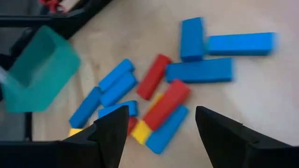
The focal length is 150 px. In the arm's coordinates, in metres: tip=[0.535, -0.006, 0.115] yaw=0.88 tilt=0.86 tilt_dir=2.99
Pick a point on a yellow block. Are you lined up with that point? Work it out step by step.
Yellow block: pixel (141, 131)
Where the gripper would land if lowered vertically: (200, 124)
Gap right in the picture ≈ -0.080 m
Gap up in the picture ≈ -0.009 m
Picture right, in the arm's axes = (cos(yaw), sin(yaw)) = (cos(0.88), sin(0.88)) = (0.637, 0.771)
Picture up, in the arm's axes = (-sin(yaw), cos(yaw)) = (-0.771, 0.637)
Move = gap right × picture right + gap up × picture up = -0.080 × (0.637, 0.771) + (-0.009) × (-0.771, 0.637) = (-0.044, -0.067) m
Goal = tip + move = (0.535, -0.006) + (-0.044, -0.067) = (0.491, -0.073) m
Length of the move = √((-0.044)² + (-0.067)²) = 0.080 m
Lined up (within 0.02 m)? 0.080 ≥ 0.02, so no
